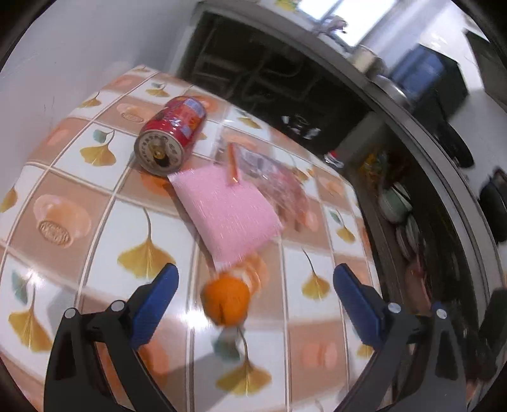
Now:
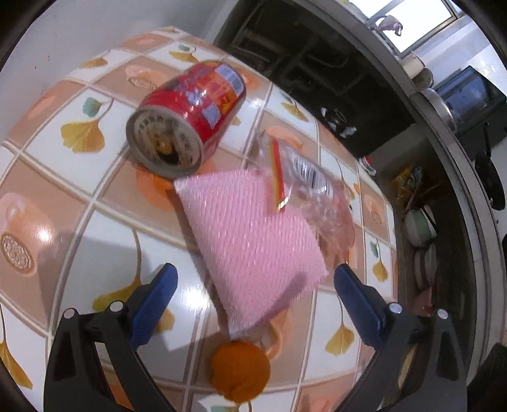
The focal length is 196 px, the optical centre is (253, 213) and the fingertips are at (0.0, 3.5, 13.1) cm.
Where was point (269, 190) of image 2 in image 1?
[228, 173]
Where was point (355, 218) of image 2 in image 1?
[309, 193]
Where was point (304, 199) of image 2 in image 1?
[255, 176]
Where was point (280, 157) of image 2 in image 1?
[234, 152]
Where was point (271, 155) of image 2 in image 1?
[228, 152]
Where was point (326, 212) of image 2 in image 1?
[273, 183]
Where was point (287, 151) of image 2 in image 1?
[239, 148]
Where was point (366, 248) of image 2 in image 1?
[326, 216]
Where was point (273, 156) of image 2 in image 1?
[229, 153]
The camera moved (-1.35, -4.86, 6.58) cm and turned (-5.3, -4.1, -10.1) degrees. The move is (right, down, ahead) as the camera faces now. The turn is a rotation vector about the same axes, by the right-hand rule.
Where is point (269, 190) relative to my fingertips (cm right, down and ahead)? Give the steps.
Same point in image 1: (228, 173)
Lens distortion: small
With the camera's turn undone = (228, 173) rotated by (5.3, 4.1, 10.1) degrees = (251, 151)
Parallax in y = 151 - 190 = -39 px
Pixels from centre = 151 - 213 = -62 px
Depth = (focal length * move down - pixels from centre * move ahead) / parallax = (196 * (-4.86) - (-62) * 6.58) / (-39) = (-952.56 - (-407.96)) / (-39) = -544.6 / (-39) = 14.0 cm
Right of the camera = (x - centre x) * depth / focal length = (269 - 253) * 14.0 / 196 = 1.1 cm
Down from the camera = (y - centre y) * depth / focal length = (190 - 213) * 14.0 / 196 = -1.6 cm
Offset = (right, down, depth) - fingertips = (1.1, -1.6, 14.0) - (0.0, 3.5, 13.1) = (1.1, -5.1, 0.9) cm
Between the fingers? no
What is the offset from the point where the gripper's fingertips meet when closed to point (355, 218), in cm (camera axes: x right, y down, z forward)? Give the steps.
Same point in image 1: (309, 193)
Lens distortion: significant, but it mostly cancels in the depth
With the camera's turn undone = (309, 193) rotated by (5.3, 4.1, 10.1) degrees = (330, 186)
Parallax in y = 186 - 218 = -32 px
Pixels from centre = 186 - 213 = -27 px
Depth = (focal length * move down - pixels from centre * move ahead) / parallax = (196 * (-4.86) - (-27) * 6.58) / (-32) = (-952.56 - (-177.66)) / (-32) = -774.9 / (-32) = 24.2 cm
Right of the camera ≈ 13.9 cm
Down from the camera ≈ 0.7 cm
Offset = (right, down, depth) - fingertips = (13.9, 0.7, 24.2) - (0.0, 3.5, 13.1) = (13.9, -2.8, 11.1) cm
Between the fingers? no
